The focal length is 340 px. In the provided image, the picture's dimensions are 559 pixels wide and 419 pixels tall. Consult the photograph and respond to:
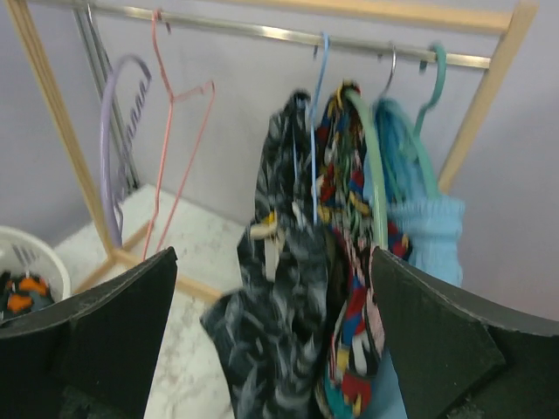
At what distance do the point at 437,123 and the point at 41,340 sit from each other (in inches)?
23.39

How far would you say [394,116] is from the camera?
42.2 centimetres

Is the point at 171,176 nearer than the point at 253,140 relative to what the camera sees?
No

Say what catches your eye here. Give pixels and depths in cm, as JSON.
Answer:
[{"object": "comic-print garment", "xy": [349, 262], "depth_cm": 36.1}, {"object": "rail", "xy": [218, 28], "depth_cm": 36.8}, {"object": "light-blue garment", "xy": [428, 236], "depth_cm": 27.9}]

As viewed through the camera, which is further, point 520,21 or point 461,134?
point 461,134

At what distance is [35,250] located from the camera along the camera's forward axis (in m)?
0.649

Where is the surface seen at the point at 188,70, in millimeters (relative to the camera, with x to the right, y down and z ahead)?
(-193, -301, 730)

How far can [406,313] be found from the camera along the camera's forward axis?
109 millimetres

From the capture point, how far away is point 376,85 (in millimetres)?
555

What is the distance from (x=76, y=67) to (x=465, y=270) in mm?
981

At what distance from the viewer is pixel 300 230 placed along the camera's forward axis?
425 mm

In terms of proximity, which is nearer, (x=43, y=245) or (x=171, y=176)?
(x=43, y=245)

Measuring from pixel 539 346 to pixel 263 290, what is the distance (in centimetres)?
66.3

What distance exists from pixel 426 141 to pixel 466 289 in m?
0.337

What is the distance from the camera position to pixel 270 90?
659 mm

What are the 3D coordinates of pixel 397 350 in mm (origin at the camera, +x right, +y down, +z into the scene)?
(41, 48, 117)

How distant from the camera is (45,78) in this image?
0.523m

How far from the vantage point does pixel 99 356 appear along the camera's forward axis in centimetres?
8.4
